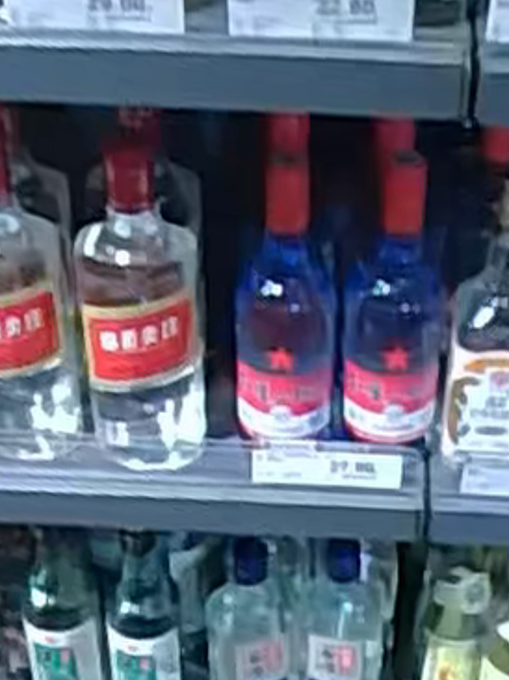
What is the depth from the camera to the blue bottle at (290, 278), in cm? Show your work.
Opposite edges: (286, 115), (286, 442)
True span parallel to the image plane: about 22.3 cm
Span in the image = 442 - 115 = 327 px
Focal length: about 1320 px
Distance from the camera = focal length * true span / span in the image = 1320 * 22.3 / 327 = 90.0 cm
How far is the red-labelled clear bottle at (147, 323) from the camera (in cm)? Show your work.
Opposite edges: (128, 136), (147, 470)
True span parallel to the image plane: about 23.5 cm
Span in the image = sqrt((147 - 128)^2 + (470 - 136)^2) = 335 px
Distance from the camera = focal length * true span / span in the image = 1320 * 23.5 / 335 = 92.6 cm
